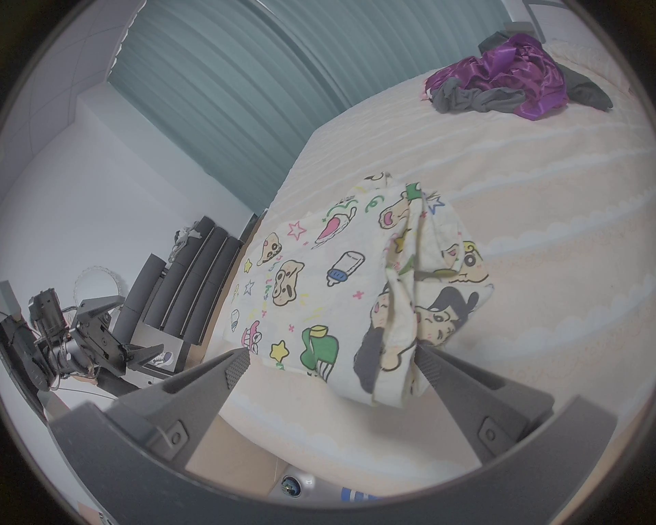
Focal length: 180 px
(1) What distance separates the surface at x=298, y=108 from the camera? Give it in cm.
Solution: 117.1 cm
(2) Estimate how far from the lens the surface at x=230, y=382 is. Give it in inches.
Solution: 2.7 in
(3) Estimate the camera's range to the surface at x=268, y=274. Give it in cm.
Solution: 20.4 cm
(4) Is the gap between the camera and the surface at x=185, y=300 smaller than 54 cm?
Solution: no
